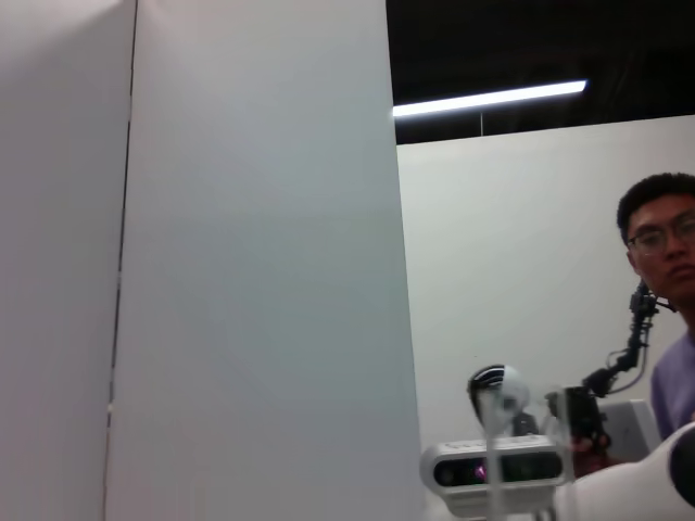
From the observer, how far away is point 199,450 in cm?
84.4

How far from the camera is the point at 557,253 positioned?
303.5 cm

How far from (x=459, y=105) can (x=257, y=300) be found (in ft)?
11.904

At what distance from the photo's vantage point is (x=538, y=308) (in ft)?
9.659

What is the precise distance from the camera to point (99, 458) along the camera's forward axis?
2.755ft

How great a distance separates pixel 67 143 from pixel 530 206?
262.1cm

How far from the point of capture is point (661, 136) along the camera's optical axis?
10.699 feet

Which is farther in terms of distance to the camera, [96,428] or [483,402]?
[483,402]

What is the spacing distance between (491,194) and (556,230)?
0.345m

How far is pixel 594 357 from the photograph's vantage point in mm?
2846

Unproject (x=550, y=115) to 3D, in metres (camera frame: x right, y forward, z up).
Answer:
(1.325, 4.212, 0.938)

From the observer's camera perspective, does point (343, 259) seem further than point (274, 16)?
No

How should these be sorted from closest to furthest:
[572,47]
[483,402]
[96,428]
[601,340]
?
1. [96,428]
2. [483,402]
3. [601,340]
4. [572,47]

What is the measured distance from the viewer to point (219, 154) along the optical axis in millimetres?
978

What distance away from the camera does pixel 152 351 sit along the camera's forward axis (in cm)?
89.4

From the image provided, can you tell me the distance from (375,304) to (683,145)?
2923mm

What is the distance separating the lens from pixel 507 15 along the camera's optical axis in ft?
12.521

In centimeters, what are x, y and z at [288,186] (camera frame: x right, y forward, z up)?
(-7.5, 94.6, 11.1)

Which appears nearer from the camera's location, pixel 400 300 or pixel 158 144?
pixel 400 300

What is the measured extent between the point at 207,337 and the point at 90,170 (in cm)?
26.9

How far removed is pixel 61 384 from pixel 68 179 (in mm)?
251

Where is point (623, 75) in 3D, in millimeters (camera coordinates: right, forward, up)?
(1737, 4096, 1157)

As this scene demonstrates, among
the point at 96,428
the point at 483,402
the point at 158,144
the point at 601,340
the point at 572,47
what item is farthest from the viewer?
the point at 572,47
